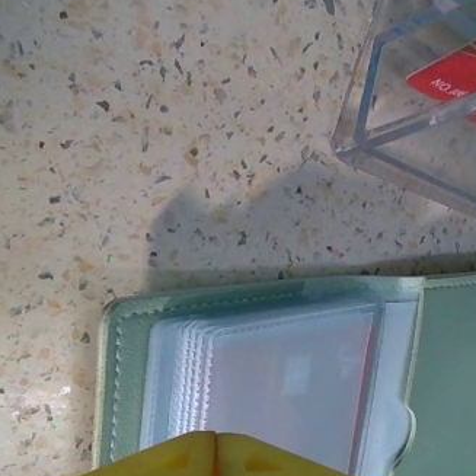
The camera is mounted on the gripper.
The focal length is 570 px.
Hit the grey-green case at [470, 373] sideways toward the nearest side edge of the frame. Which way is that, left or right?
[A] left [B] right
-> B
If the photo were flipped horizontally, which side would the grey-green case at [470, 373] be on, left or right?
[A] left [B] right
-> A
